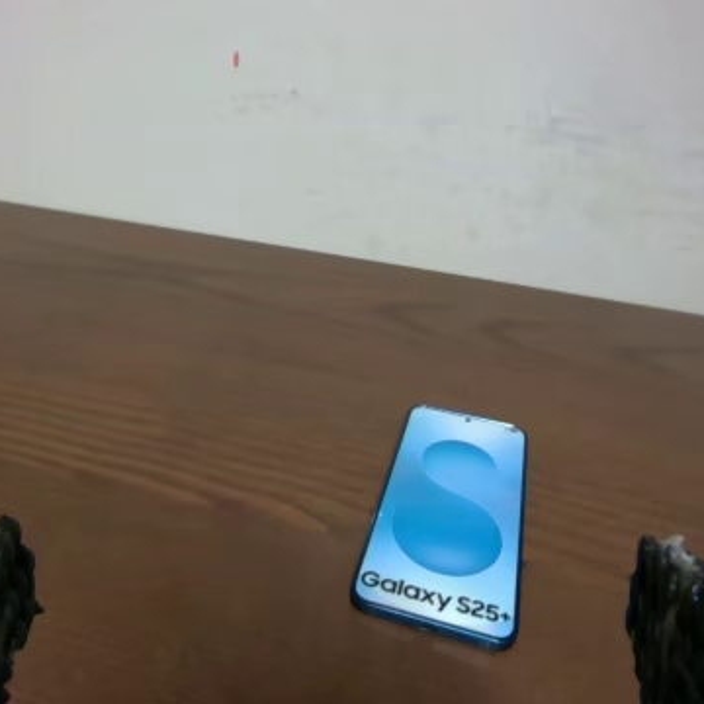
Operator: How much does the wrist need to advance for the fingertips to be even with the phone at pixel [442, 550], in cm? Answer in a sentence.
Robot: Along the tool axis, the phone at pixel [442, 550] sits beyond the tool tip by 16.4 centimetres.
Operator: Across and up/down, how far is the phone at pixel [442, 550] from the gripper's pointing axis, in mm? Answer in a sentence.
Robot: To line the gripper up with the phone at pixel [442, 550] in its own frame, it should move 51 millimetres right and 149 millimetres down.
